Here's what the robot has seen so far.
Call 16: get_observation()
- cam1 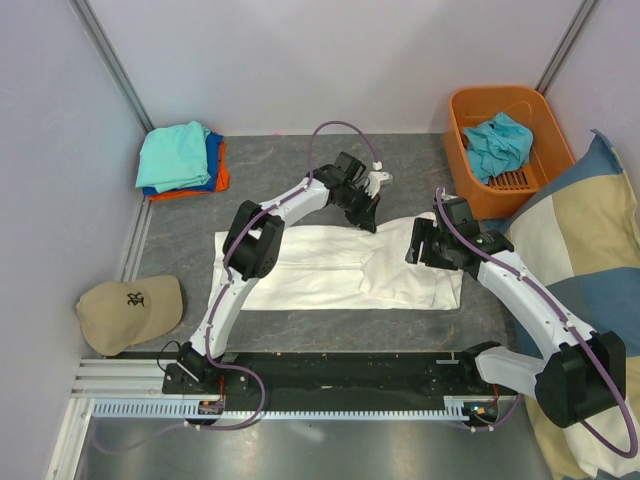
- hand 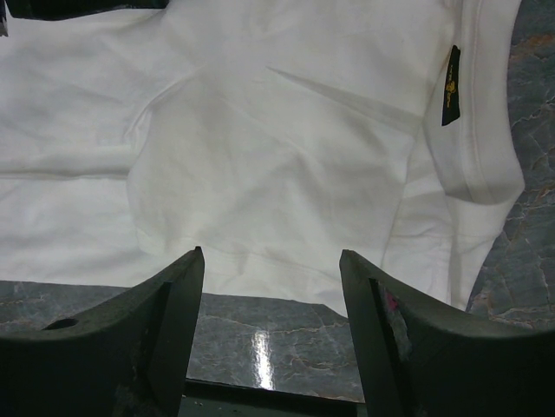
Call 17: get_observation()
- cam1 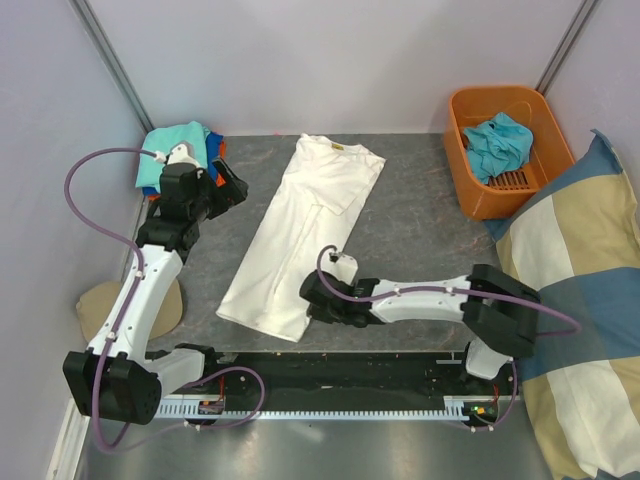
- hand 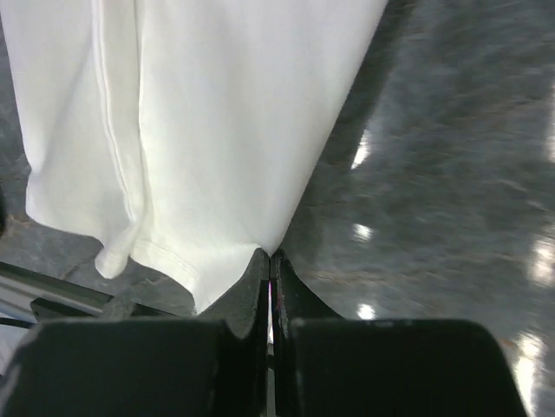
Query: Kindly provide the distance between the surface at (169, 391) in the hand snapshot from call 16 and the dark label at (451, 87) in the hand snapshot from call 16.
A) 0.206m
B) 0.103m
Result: A)
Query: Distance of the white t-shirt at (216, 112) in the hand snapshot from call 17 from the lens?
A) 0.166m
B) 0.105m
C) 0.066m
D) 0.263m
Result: A)
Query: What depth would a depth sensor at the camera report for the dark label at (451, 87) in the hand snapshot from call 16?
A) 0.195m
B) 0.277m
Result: A)
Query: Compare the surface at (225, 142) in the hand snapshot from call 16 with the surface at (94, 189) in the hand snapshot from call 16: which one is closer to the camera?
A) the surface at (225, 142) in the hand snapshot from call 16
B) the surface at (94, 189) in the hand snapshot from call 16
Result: A)
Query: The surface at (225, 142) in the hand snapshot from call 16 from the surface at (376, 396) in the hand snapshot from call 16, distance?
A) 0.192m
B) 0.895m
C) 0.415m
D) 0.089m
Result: A)
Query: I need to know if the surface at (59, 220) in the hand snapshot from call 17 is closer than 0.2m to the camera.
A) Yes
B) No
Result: B)
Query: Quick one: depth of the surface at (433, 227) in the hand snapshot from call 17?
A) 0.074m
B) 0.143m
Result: B)
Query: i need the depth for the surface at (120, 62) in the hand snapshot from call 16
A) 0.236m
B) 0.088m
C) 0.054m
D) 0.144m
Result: A)
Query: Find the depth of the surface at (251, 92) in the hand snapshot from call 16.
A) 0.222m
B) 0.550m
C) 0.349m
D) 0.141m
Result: A)
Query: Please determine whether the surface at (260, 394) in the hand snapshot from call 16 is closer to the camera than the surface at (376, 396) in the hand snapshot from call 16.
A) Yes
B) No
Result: B)
